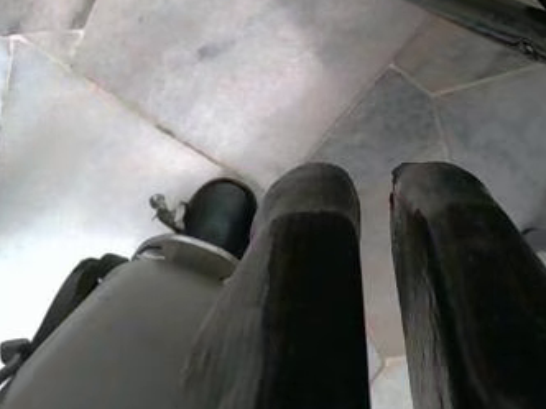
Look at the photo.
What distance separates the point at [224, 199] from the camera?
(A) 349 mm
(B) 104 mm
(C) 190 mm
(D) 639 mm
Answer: (D)
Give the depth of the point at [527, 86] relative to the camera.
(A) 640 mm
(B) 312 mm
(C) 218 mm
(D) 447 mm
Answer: (A)
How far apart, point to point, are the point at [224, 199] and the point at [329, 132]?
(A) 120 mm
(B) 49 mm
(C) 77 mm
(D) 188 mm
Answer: (A)
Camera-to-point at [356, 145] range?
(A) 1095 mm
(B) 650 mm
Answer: (B)
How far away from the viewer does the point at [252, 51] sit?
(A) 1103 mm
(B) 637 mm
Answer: (B)
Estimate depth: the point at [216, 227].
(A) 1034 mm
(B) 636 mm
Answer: (B)
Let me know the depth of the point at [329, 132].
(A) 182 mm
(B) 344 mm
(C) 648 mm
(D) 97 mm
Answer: (C)
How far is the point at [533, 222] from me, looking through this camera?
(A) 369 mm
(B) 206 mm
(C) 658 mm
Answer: (C)
